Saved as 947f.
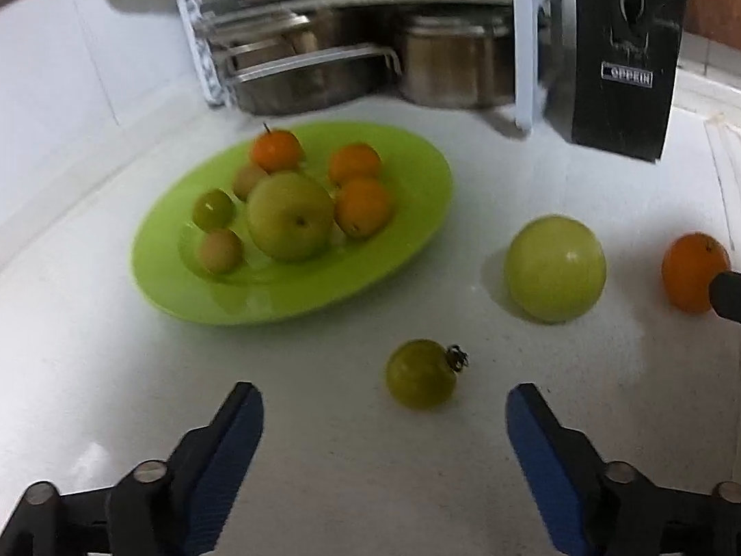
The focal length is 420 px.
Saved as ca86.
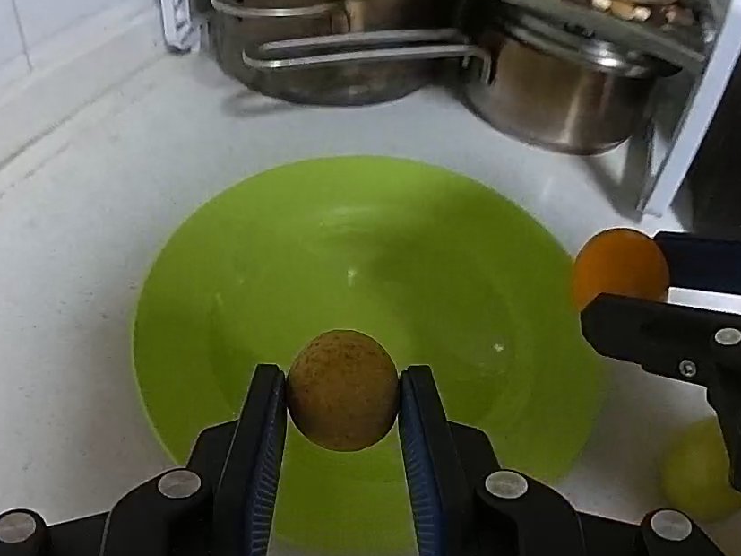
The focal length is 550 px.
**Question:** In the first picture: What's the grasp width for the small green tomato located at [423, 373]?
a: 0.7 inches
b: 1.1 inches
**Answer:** b

